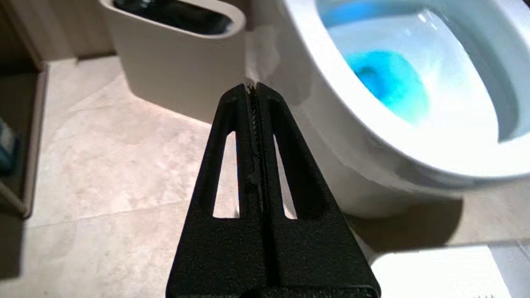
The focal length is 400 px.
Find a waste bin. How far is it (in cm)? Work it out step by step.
Position in the image: (174, 55)
Edge pixels: (108, 26), (246, 72)
Size in the image = sqrt((246 - 108)**2 + (72 - 26)**2) = 145 px
Physical size ~ 32.2 cm
Depth = focal length * physical size / size in the image = 400 * 32.2 / 145 = 88.8 cm
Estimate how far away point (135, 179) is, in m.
0.941
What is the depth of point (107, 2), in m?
0.844
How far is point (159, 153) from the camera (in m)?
0.977
